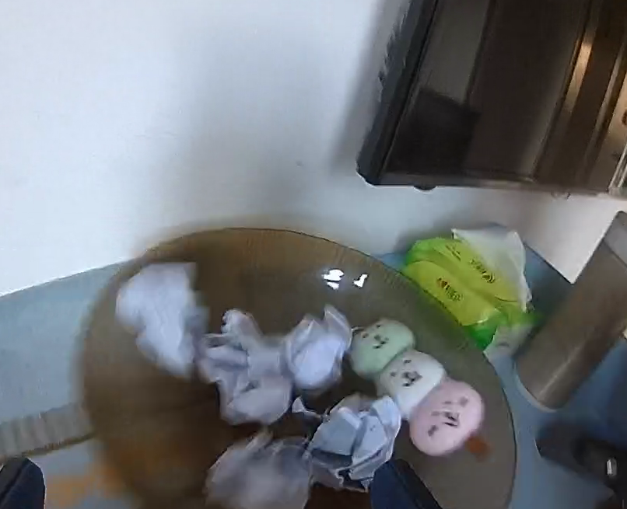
Question: So which is further, the point at <375, 250> or the point at <487, 77>?
Answer: Farther: the point at <375, 250>

Question: Distance between the point at <375, 250> and the point at <487, 77> please
In cm, please. Roughly is fine.
Answer: Around 27 centimeters.

Question: What's the straight distance from the point at <508, 259> over to the point at <335, 142> (cm)? Roughly is fine.
Answer: I get 20 centimeters.

Question: What is the distance between the point at <38, 67> and the point at <587, 122>, measured point to point (cm)? Roughly is fine.
Answer: Looks like 53 centimeters.

Question: Less than 45 centimeters from the camera: is that where the point at <151, 3> is? Reply YES or NO.
Answer: YES

